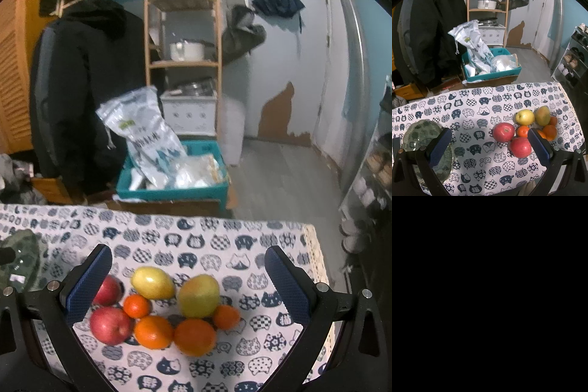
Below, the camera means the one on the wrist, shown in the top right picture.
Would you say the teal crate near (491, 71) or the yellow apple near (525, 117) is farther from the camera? teal crate
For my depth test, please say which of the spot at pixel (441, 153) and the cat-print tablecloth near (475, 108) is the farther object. cat-print tablecloth near (475, 108)
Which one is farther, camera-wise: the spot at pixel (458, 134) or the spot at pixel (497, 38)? spot at pixel (497, 38)
